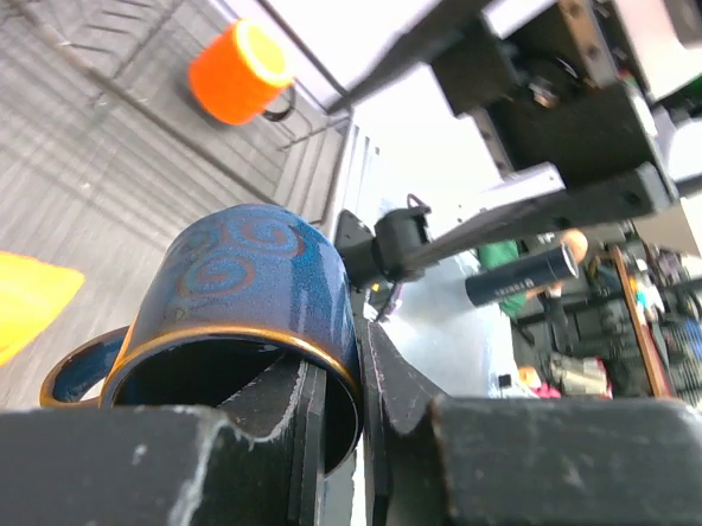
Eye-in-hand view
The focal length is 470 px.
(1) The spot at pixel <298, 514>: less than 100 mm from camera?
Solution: yes
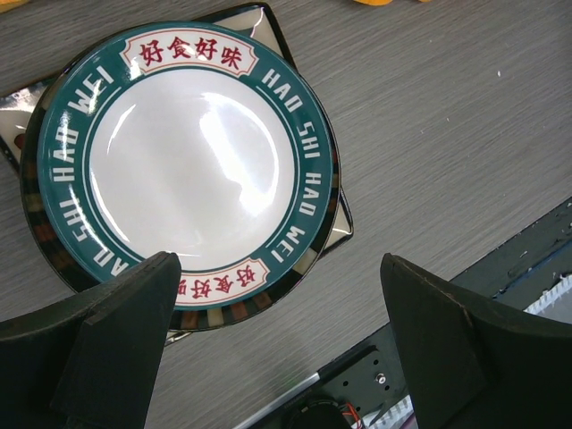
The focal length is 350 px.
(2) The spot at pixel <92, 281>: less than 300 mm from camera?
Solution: yes
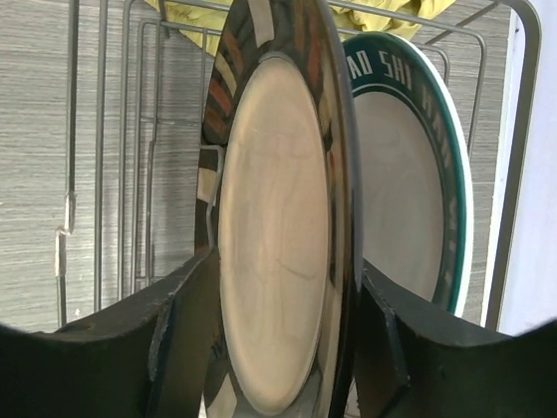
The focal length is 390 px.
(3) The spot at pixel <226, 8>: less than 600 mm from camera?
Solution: yes
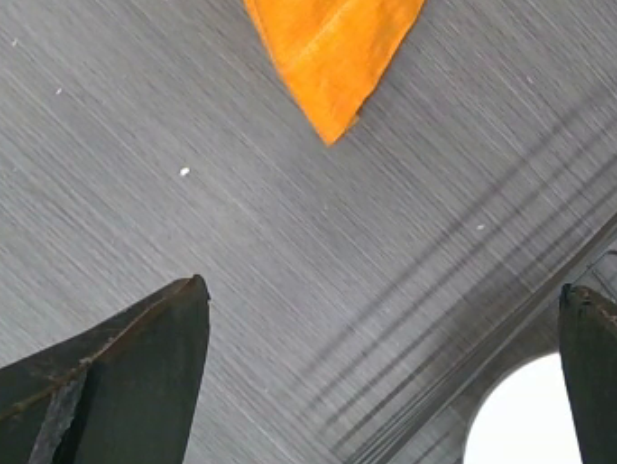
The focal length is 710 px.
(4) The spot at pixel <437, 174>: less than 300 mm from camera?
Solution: no
